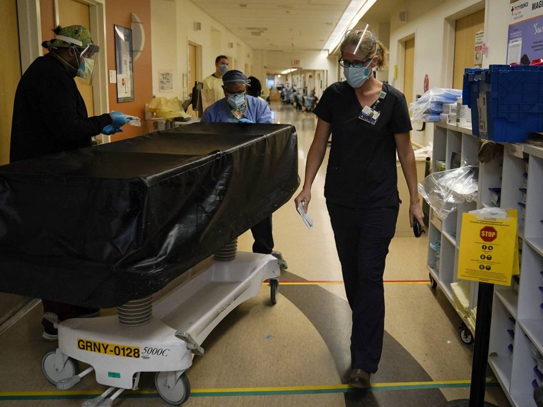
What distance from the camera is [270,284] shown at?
3500mm

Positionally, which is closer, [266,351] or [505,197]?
[505,197]

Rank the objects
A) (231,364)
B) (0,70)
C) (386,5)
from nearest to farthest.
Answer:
(231,364), (0,70), (386,5)

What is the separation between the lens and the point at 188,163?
2.16 meters

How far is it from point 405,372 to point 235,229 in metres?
1.07

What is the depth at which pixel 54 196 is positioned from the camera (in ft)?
6.57

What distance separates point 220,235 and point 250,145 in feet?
1.92

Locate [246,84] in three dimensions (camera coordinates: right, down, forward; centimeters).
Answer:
(-17, -82, 388)

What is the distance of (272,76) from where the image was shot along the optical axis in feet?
181

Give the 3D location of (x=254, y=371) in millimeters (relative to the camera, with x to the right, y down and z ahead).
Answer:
(-79, 806, 2722)

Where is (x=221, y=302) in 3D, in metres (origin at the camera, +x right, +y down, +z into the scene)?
(-0.25, 0.49, 2.81)

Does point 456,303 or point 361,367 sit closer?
point 361,367

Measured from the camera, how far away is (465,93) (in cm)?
270

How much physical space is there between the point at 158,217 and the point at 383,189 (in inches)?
40.3

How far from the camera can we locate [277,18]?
503 inches

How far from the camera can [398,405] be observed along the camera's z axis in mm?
2383

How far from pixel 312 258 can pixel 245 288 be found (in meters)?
1.52

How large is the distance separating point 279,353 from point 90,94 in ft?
10.2

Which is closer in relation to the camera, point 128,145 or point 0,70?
point 128,145

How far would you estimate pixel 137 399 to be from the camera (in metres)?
2.49

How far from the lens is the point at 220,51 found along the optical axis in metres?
13.9

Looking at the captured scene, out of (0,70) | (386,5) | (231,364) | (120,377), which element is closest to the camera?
(120,377)

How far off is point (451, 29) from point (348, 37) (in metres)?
4.10
